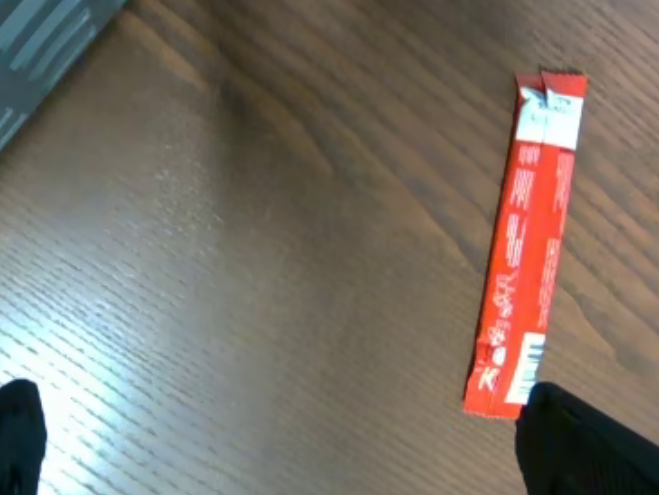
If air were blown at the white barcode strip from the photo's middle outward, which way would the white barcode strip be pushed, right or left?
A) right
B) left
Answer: A
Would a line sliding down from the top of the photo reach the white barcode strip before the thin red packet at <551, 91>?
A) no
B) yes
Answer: A
